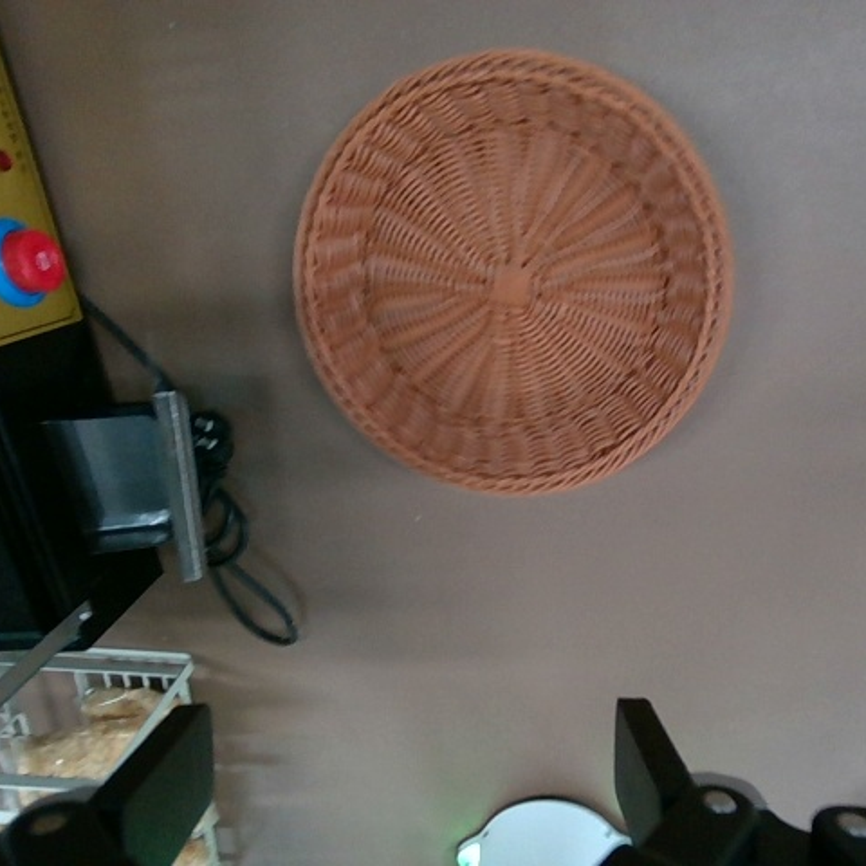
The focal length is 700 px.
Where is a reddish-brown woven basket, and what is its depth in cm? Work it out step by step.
Location: (515, 266)
Endpoints: (318, 173), (710, 369)
Apparent size = √((710 − 318)² + (369 − 173)²) = 438 px
Actual size ≈ 28.8 cm
Distance from the camera = focal length × actual size / apparent size = 700 × 28.8 / 438 = 46.0 cm
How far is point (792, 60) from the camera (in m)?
0.454
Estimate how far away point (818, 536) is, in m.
0.578
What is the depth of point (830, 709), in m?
0.642
